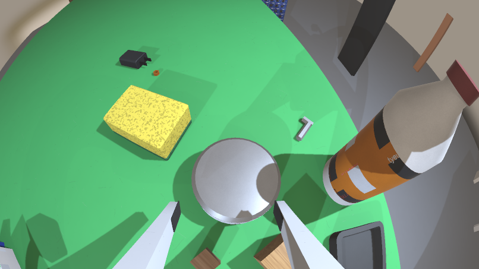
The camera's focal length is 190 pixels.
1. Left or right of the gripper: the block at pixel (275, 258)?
Confirmed: right.
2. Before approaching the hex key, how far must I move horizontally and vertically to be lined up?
4.0 inches right and 1.5 inches up to line up with the hex key.
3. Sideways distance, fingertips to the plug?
Estimate: 6.3 inches left.
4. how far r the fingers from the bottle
approx 5.4 inches
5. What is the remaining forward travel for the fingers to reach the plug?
I'd say 7.4 inches.
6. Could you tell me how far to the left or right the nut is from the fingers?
4.6 inches left.
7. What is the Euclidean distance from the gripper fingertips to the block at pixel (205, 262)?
Something like 2.5 inches.
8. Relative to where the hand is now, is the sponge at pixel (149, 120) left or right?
For the sponge at pixel (149, 120), it's left.
